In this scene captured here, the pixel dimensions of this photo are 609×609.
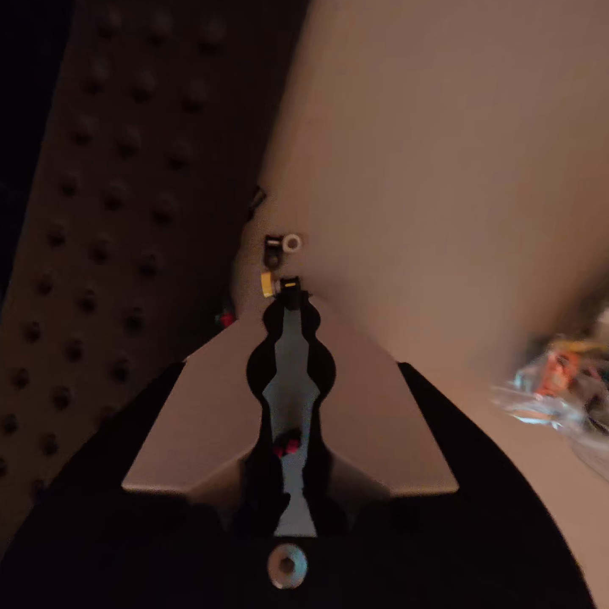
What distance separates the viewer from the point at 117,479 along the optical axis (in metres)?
0.06

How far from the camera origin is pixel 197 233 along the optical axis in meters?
0.14

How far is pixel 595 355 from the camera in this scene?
13.5 centimetres

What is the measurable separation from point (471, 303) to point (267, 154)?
11.3 centimetres

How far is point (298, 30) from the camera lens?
15.1 cm

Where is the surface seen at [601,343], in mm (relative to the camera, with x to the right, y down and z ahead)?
(116, 16, 138)

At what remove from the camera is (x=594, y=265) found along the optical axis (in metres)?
0.15

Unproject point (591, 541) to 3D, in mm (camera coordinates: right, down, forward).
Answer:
(124, 104, 146)

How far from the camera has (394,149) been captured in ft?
0.52

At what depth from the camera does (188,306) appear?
139 mm

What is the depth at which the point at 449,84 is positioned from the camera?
0.16 metres

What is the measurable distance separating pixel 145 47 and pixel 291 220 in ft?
0.29

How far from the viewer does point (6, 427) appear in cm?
14.3

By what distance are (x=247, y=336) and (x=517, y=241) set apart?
125 millimetres

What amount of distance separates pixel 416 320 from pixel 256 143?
0.332 feet

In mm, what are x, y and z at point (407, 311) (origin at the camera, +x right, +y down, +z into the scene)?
(45, 4, 155)

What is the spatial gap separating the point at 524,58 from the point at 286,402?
17.9cm
